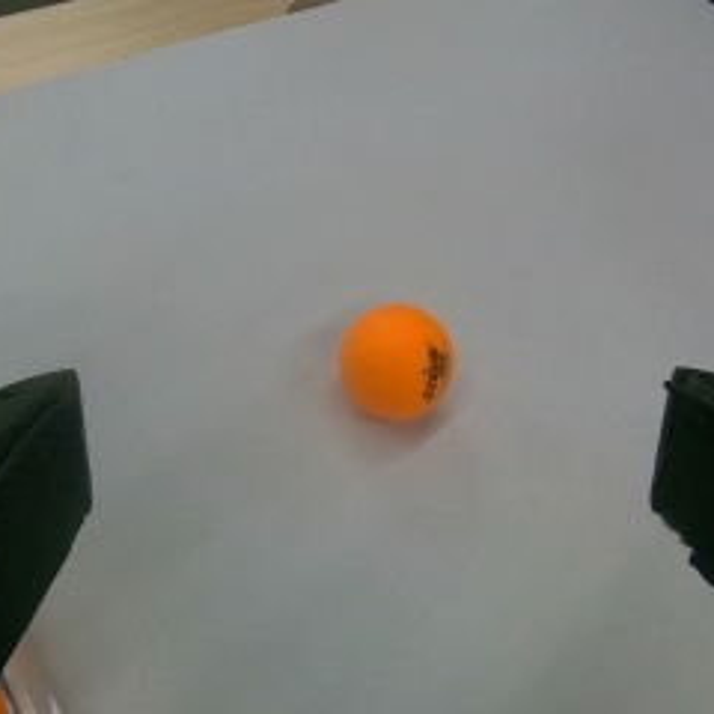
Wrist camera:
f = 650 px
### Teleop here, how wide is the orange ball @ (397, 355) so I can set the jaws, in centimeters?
For the orange ball @ (397, 355), the width is 3.7 centimeters.

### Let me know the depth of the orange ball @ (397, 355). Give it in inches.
The range from the camera to the orange ball @ (397, 355) is 8.2 inches.

